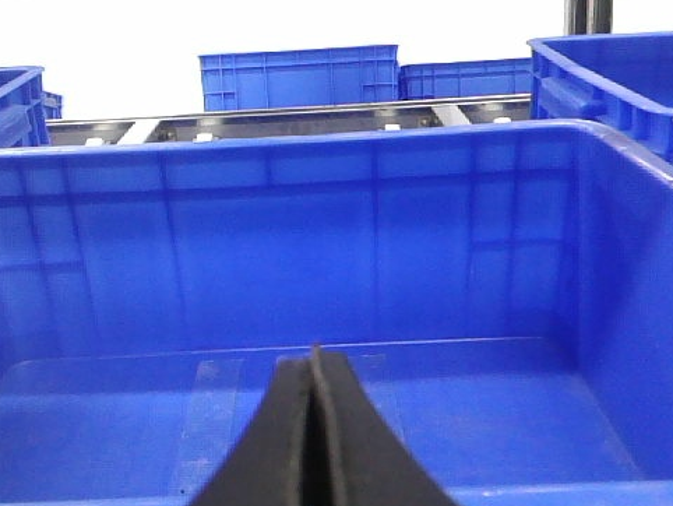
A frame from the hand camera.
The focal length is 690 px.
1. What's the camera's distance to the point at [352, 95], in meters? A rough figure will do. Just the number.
1.51
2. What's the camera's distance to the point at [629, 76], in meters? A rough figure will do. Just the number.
0.78
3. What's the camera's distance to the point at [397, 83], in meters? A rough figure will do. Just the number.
1.51
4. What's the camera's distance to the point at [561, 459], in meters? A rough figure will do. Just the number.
0.41
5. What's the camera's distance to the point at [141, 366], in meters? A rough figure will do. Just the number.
0.50
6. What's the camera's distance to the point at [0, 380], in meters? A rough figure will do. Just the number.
0.48
